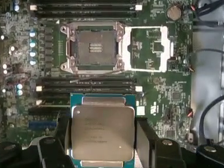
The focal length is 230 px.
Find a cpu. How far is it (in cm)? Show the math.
Pixel: (102, 132)
Endpoints: (101, 166), (102, 94)
Apparent size = sqrt((102 - 101)^2 + (166 - 94)^2) = 72 px
Physical size: about 5.0 cm
Distance = focal length * physical size / apparent size = 230 * 5.0 / 72 = 16.0 cm
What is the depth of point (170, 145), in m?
0.11
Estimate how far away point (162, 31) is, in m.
0.30
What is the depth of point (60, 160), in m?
0.09
